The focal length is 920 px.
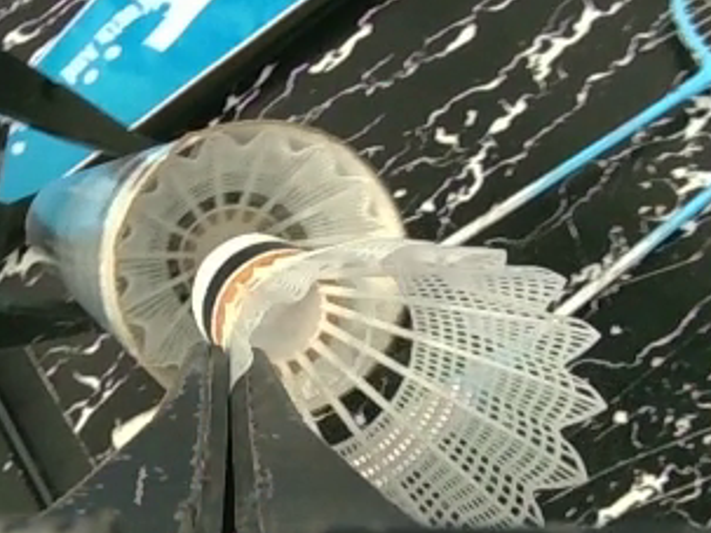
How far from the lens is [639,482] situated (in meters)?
0.491

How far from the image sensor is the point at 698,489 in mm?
484

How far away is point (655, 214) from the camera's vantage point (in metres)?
0.548

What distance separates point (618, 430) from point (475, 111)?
0.723 ft

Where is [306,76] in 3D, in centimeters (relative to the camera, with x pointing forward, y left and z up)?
(65.0, 3.6, 13.5)

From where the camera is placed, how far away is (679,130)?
566 millimetres

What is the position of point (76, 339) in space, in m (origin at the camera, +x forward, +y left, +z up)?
(0.606, 0.189, -0.049)

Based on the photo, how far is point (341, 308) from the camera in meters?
0.178

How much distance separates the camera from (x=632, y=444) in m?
0.499

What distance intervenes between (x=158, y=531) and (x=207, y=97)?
0.601 meters

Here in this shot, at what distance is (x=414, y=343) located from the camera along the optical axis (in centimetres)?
18.4

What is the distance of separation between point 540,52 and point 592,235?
13.6 cm

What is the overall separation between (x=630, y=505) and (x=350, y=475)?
43.0 centimetres

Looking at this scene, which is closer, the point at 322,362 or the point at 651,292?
the point at 322,362

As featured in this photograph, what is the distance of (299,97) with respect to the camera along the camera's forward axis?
64.3 cm

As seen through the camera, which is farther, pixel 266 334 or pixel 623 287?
pixel 623 287

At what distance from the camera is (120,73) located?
26.25 inches

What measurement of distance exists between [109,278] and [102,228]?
0.014 meters

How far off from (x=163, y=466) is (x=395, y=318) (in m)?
0.096

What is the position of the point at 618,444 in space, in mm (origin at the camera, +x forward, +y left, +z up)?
(501, -136, -93)
